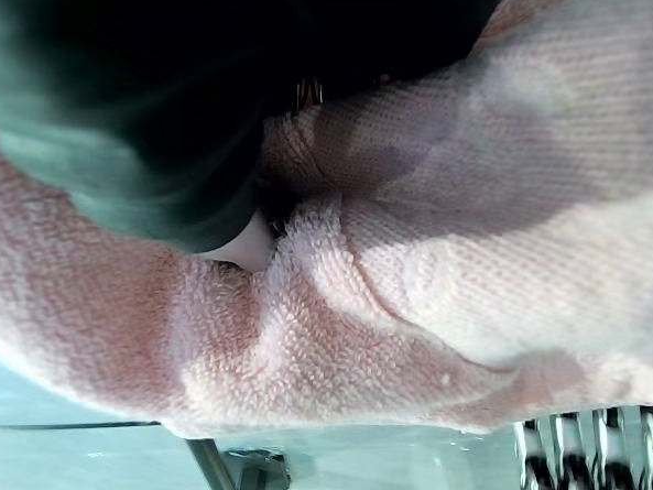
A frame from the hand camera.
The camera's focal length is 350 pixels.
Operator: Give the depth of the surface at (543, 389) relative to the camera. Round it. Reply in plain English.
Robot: 5 inches from the camera.
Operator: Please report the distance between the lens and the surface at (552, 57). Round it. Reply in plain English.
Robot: 3 inches or so.
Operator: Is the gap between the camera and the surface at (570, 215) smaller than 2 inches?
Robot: no
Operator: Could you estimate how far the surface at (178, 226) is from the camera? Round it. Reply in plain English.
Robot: Roughly 3 inches from the viewpoint.
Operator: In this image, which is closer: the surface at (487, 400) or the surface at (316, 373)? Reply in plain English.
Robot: the surface at (316, 373)
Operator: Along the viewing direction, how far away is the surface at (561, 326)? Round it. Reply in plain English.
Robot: Roughly 4 inches from the viewpoint.
